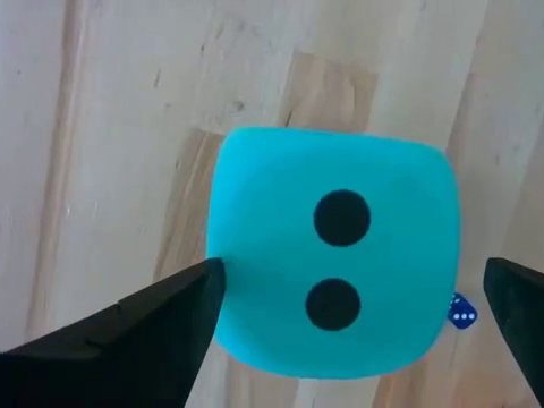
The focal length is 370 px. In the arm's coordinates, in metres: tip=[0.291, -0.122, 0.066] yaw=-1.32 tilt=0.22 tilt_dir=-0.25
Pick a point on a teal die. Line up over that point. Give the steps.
Teal die: at (334, 266)
Spot straight below the gripper: (357, 271)
Gap right in the picture: about -0.007 m
Gap up in the picture: about 0.002 m
Picture right, in the arm's axes = (cos(yaw), sin(yaw)) = (cos(-1.32), sin(-1.32)) = (0.248, -0.969)
Picture up, in the arm's axes = (-sin(yaw), cos(yaw)) = (0.969, 0.248)
Move = gap right * picture right + gap up * picture up = -0.007 * (0.248, -0.969) + 0.002 * (0.969, 0.248) = (0.000, 0.007) m
Goal = tip + move = (0.291, -0.122) + (0.000, 0.007) = (0.291, -0.115) m
Distance to move = sqrt(0.000^2 + 0.007^2) = 0.007 m
Already lined up (within 0.02 m)? 0.007 < 0.02, so yes
